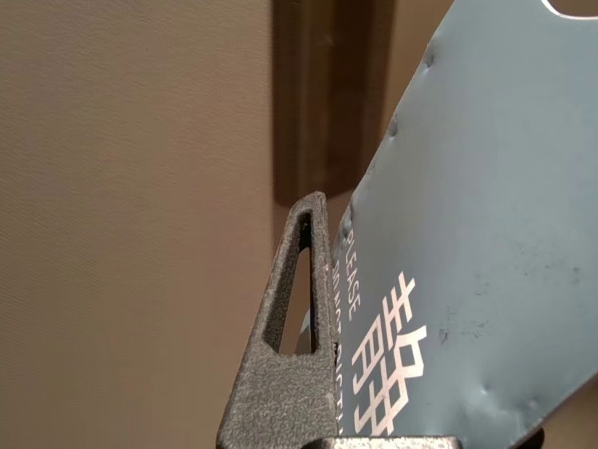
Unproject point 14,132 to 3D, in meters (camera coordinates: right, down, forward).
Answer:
(-0.115, -0.037, 0.192)

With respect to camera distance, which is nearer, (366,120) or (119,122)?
(119,122)

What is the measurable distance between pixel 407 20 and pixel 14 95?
0.740ft

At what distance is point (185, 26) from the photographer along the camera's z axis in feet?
0.711

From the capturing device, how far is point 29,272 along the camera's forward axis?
0.220 metres

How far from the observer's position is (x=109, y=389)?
0.281 metres

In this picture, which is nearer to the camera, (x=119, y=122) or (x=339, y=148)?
(x=119, y=122)

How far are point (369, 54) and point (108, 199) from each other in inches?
6.57

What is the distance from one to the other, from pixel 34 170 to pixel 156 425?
20.1 centimetres

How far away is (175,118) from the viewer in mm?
233

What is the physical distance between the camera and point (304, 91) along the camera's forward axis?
0.858 feet

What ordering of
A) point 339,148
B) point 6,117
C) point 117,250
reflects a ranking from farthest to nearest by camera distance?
point 339,148 → point 117,250 → point 6,117

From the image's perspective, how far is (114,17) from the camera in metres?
0.197

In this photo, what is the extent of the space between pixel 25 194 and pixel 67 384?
0.380 feet

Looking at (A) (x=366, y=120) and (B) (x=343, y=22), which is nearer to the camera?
(B) (x=343, y=22)

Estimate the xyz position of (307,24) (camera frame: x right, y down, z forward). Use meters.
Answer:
(0.004, -0.103, 0.243)

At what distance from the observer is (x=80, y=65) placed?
19.6 centimetres

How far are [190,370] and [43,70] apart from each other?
20.9 cm

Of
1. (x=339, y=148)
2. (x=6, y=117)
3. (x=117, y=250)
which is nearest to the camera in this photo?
(x=6, y=117)

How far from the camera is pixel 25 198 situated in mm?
204

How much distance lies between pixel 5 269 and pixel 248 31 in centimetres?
16.0

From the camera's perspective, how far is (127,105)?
0.215 metres

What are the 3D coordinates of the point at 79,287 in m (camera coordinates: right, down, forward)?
(-0.111, 0.032, 0.239)
